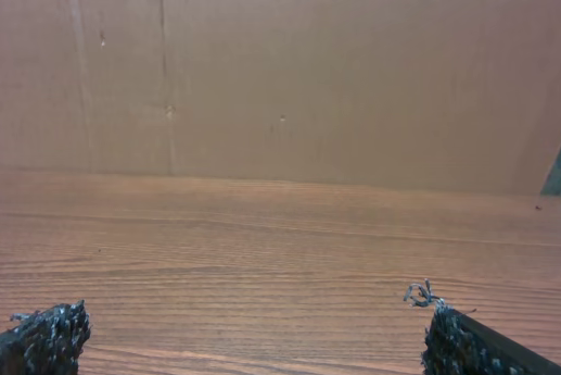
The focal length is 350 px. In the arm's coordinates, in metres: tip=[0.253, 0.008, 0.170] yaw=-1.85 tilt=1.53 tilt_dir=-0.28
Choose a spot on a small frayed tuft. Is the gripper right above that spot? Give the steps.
Small frayed tuft: pixel (420, 294)
Going straight down, the gripper lands: below the image
Error right in the image ≈ 0.178 m
Error up in the image ≈ 0.221 m
Image right, in the arm's axes = (cos(yaw), sin(yaw)) = (cos(-1.85), sin(-1.85)) = (-0.276, -0.961)
Image up, in the arm's axes = (-sin(yaw), cos(yaw)) = (0.961, -0.276)
Move = error right × image right + error up × image up = 0.178 × (-0.276, -0.961) + 0.221 × (0.961, -0.276) = (0.163, -0.232) m
Target = tip + move = (0.253, 0.008) + (0.163, -0.232) = (0.416, -0.224) m
Length of the move = √(0.163² + (-0.232)²) = 0.284 m
Lined up (within 0.02 m)? 0.284 ≥ 0.02, so no
